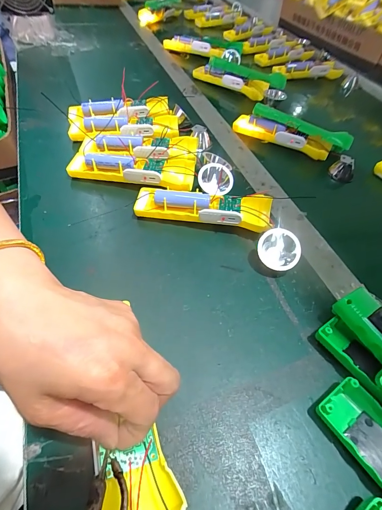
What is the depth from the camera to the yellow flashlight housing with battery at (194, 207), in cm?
34.6
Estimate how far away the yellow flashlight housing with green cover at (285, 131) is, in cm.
47.3
